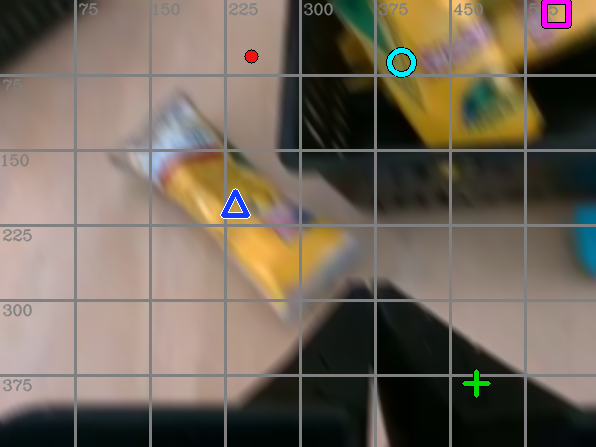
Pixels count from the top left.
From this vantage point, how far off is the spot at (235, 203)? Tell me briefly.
From where the picture was taken, the spot at (235, 203) is about 16.1 cm away.
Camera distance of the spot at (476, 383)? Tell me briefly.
From the viewpoint of this photo, the spot at (476, 383) is 6.3 cm away.
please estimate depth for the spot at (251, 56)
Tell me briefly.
The spot at (251, 56) sits 22.1 cm from the camera.
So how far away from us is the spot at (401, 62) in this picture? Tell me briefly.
Relative to the camera, the spot at (401, 62) sits at a depth of 14.5 cm.
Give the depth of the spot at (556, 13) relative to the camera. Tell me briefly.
Looking through the camera, the spot at (556, 13) is about 14.7 cm away.
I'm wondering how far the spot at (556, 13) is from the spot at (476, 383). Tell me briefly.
Straight-line distance, the spot at (476, 383) to the spot at (556, 13): 13.1 cm.
